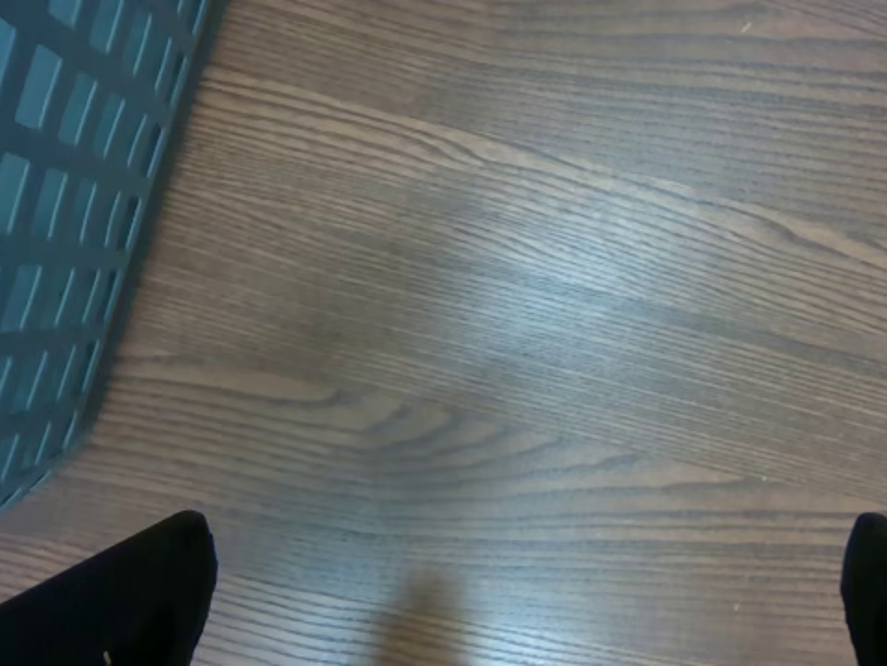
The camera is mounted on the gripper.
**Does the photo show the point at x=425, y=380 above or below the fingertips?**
The point at x=425, y=380 appears above the fingertips in the photo.

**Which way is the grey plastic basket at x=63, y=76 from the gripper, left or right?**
The answer is left.

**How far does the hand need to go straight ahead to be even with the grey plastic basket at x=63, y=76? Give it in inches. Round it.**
6 in more.

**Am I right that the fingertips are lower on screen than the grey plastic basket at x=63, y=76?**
Yes.

